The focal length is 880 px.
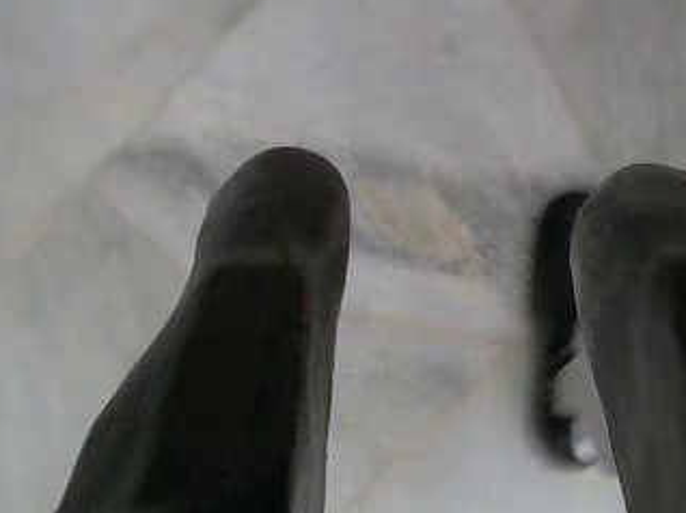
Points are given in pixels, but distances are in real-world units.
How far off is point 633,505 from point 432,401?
0.585m

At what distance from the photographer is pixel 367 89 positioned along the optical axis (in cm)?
66.0

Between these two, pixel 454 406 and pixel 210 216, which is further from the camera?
pixel 454 406

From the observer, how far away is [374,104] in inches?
25.99

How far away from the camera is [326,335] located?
0.086 meters

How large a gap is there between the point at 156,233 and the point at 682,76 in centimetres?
41.5

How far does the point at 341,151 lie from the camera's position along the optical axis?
66.5cm

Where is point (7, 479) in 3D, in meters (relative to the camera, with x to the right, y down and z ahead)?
(-0.261, 0.173, 0.723)

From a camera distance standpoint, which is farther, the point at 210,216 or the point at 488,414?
the point at 488,414

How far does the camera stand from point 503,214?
2.135 feet

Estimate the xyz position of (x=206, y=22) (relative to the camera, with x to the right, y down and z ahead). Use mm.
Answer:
(-106, -181, 676)

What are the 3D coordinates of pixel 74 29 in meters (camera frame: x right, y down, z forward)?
(-0.211, -0.179, 0.693)

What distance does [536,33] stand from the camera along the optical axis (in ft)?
2.100

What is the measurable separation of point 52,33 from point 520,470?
1.615 feet

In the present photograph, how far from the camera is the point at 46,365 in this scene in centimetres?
71.2

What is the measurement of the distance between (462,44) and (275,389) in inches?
24.24

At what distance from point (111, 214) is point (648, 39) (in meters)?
0.430

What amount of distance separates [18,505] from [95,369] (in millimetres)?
124

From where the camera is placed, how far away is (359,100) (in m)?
0.662

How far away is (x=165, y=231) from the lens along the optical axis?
0.691 meters
